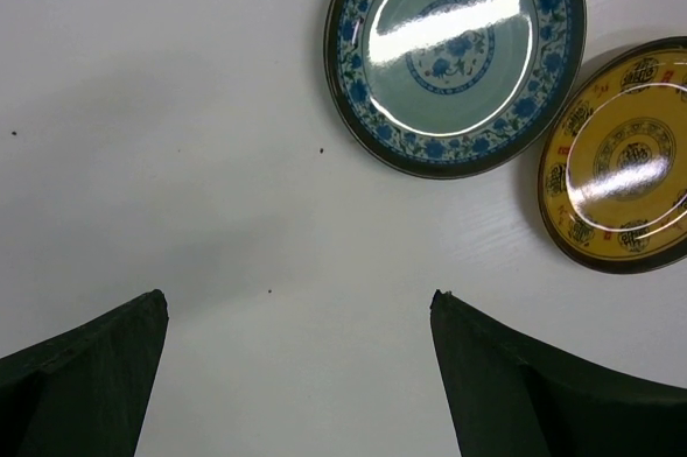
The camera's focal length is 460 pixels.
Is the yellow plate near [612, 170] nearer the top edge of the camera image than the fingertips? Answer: Yes
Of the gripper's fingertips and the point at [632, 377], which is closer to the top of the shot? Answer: The gripper's fingertips
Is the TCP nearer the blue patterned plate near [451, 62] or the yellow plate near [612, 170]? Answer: The blue patterned plate
